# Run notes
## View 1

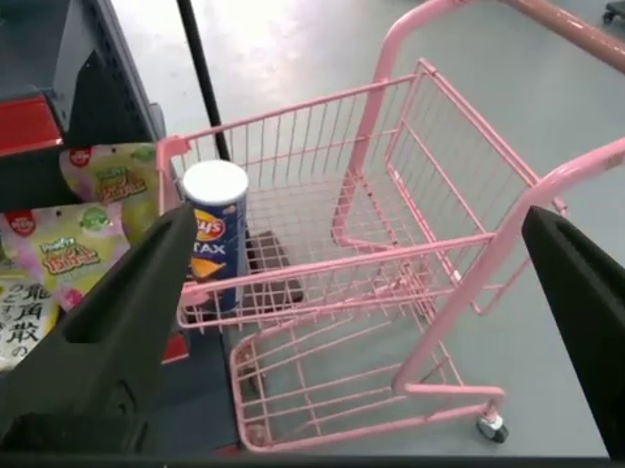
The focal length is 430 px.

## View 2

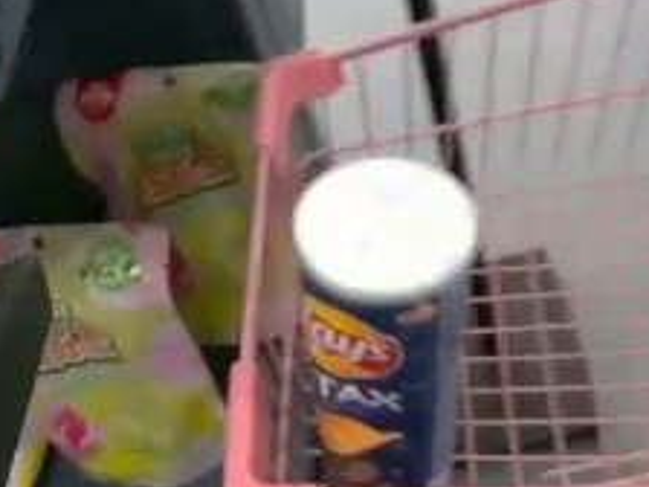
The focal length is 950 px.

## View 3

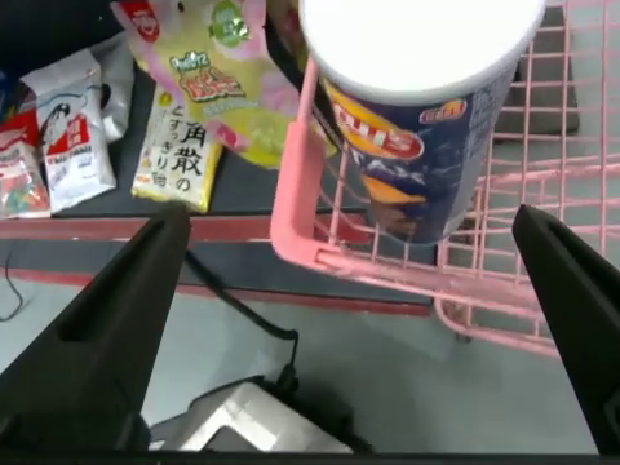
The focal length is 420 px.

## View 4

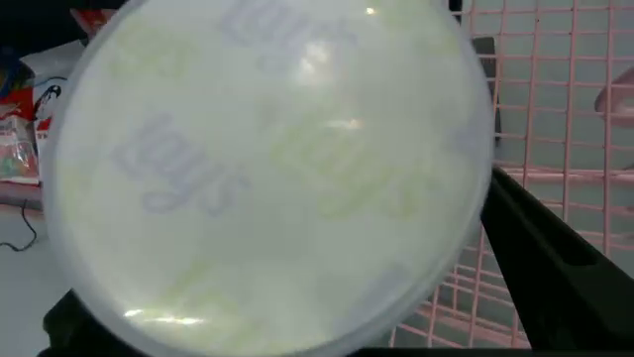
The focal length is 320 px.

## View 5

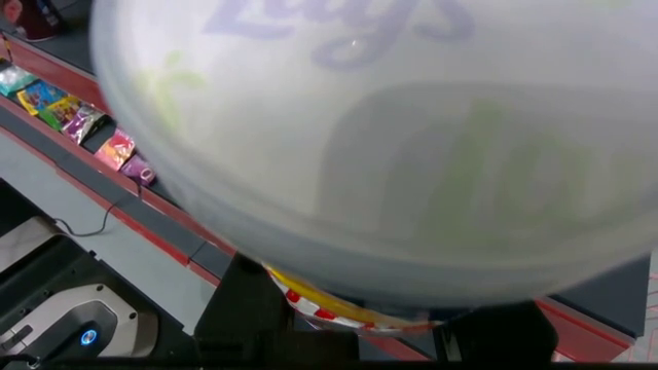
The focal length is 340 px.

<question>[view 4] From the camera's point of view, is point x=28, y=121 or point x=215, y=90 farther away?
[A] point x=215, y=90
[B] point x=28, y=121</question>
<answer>B</answer>
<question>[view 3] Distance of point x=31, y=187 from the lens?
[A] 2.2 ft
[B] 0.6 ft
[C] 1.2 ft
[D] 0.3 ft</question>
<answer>A</answer>
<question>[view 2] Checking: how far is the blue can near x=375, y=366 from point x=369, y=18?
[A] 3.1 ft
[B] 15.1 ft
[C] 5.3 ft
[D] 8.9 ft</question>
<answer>C</answer>
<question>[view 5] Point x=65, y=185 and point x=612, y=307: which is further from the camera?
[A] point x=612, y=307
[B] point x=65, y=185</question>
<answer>B</answer>
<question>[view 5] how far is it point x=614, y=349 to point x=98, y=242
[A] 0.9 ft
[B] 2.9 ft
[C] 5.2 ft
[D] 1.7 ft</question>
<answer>C</answer>
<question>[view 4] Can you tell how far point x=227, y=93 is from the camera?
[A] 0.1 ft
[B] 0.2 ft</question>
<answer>B</answer>
